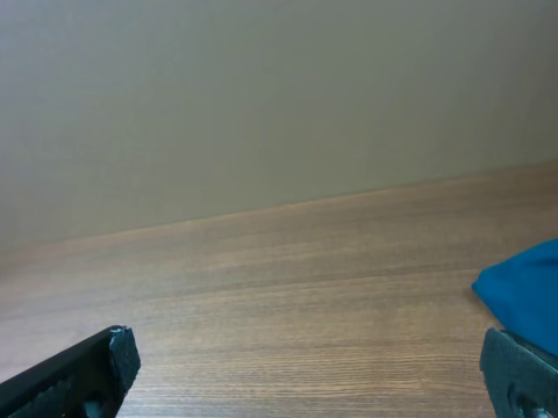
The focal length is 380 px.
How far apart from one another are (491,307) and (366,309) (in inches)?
4.43

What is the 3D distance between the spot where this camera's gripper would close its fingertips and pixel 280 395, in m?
0.244

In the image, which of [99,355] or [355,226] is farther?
[355,226]

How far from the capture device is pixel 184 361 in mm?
378

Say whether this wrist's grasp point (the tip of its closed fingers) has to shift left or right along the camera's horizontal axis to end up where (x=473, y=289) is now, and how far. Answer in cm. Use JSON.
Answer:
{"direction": "right", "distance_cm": 17.6}

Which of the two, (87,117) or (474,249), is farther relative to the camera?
(87,117)

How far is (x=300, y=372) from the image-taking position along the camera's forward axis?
32.3cm

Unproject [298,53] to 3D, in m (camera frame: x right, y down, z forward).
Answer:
(0.028, -0.221, 0.533)

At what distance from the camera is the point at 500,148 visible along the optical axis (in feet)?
1.761

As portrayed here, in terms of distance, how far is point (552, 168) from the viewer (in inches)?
19.86

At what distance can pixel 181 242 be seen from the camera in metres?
0.635

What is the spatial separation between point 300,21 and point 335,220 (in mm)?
281

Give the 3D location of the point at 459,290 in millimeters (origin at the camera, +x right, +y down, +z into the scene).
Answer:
(175, 79, 351)

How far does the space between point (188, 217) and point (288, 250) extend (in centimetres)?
27.3

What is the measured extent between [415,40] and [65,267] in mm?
665

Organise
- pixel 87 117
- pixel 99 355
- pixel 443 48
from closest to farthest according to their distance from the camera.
pixel 99 355 < pixel 443 48 < pixel 87 117

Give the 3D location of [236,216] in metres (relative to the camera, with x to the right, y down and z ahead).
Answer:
(-0.072, 0.013, 0.667)

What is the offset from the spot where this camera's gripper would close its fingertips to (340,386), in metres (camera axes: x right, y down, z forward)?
(0.042, 0.108, 0.204)

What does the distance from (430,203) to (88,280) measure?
525mm

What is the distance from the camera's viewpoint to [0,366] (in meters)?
0.461

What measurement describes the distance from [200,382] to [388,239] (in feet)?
0.883

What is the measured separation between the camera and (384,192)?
591mm

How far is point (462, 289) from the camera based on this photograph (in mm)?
351

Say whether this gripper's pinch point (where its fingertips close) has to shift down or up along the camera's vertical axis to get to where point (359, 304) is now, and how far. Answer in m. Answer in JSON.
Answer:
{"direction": "down", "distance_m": 0.062}

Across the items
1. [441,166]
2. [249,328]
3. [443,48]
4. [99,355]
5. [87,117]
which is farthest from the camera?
[87,117]

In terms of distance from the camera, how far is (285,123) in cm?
58.8

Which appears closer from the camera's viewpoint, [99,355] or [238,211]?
[99,355]
